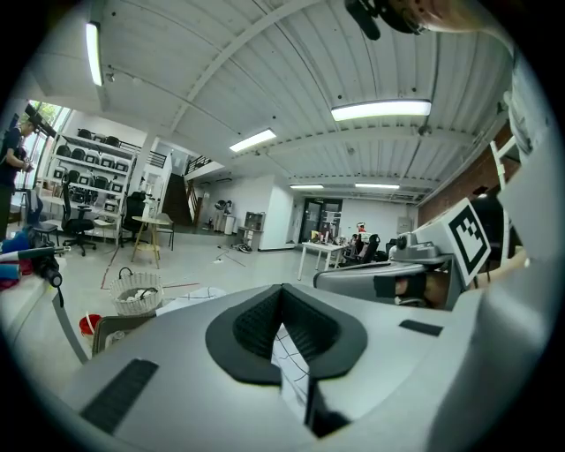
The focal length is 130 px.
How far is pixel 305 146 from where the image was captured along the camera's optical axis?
2.61 m

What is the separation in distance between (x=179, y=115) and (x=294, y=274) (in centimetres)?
420.0

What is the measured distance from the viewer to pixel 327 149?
2865mm

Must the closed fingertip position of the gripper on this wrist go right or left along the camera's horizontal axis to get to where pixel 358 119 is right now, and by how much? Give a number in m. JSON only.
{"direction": "right", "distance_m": 1.306}

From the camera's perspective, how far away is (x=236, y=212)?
5529mm

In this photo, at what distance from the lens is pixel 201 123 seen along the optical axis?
2.35m

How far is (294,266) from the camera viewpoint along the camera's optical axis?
3.62m

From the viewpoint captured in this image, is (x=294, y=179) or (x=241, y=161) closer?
(x=241, y=161)

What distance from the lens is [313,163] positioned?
3.68m

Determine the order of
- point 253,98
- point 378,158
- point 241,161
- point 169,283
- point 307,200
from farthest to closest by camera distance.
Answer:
point 307,200, point 241,161, point 378,158, point 253,98, point 169,283

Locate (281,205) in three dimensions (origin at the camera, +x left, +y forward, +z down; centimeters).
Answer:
(-2.3, 517.1, -63.7)

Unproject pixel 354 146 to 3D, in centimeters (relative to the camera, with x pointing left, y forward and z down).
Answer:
(-162.7, 250.0, -164.6)

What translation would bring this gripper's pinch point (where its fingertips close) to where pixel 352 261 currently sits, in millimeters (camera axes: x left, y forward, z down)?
(-1434, 2313, 754)

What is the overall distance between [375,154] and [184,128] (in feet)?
15.41

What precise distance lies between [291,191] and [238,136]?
10.608ft

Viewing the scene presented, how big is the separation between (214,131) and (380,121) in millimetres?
3465

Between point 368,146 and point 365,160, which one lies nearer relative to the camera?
point 368,146

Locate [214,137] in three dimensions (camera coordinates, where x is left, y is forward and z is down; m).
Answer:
(1.720, 2.914, -2.186)

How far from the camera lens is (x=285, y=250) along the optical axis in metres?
5.74

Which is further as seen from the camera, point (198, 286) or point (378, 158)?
point (378, 158)

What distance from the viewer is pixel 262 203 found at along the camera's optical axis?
4.83 m

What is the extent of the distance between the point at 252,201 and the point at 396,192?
5259 mm

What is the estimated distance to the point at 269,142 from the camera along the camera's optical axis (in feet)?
9.71

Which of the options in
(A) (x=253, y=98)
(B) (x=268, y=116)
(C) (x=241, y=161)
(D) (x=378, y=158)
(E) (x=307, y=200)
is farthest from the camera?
(E) (x=307, y=200)

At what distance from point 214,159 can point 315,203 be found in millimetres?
4198

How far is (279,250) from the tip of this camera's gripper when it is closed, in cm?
545.6

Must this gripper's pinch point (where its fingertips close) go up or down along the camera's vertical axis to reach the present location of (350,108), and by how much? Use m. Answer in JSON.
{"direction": "up", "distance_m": 1.446}
